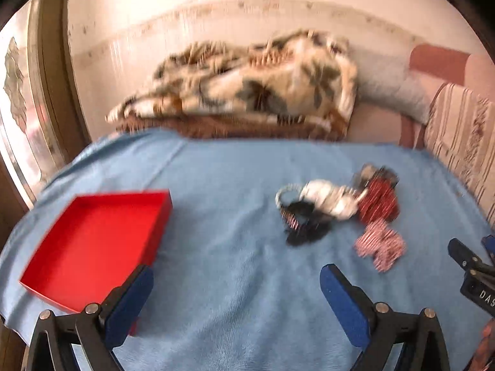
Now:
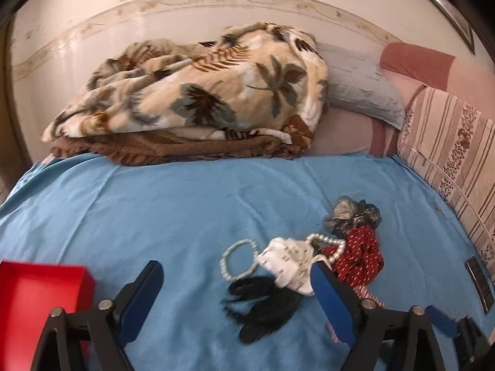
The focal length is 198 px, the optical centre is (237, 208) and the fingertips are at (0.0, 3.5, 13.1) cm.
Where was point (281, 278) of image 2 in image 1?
[318, 203]
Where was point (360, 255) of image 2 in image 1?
[378, 198]
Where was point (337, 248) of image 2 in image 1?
[361, 193]
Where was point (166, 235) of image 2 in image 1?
[232, 182]
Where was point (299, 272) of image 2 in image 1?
[332, 201]
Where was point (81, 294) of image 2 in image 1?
[161, 213]
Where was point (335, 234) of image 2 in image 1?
[361, 187]
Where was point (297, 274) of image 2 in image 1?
[330, 201]
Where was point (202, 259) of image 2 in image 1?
[261, 194]
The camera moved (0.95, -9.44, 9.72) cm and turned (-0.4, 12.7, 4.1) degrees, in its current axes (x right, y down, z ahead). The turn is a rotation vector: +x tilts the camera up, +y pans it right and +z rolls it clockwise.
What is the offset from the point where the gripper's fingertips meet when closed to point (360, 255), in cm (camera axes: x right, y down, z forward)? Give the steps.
Same point in image 1: (378, 198)
Lens distortion: too large to triangulate
Depth by eye ≈ 21.2 cm
Right of the camera ≈ 15.7 cm
Down from the camera ≈ 6.0 cm
From the fingertips = (right, down, depth) − fingertips = (15.7, 6.0, 21.2) − (0.0, 3.5, 13.1) = (15.7, 2.5, 8.1) cm
Is that point where the fingertips would close? no
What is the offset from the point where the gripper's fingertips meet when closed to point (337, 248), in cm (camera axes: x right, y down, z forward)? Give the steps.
Same point in image 1: (361, 193)
Lens distortion: too large to triangulate
Depth by eye ≈ 24.1 cm
Right of the camera ≈ 13.7 cm
Down from the camera ≈ 5.5 cm
From the fingertips = (right, down, depth) − fingertips = (13.7, 5.5, 24.1) − (0.0, 3.5, 13.1) = (13.7, 2.0, 11.0) cm
Is that point where the fingertips would close? no
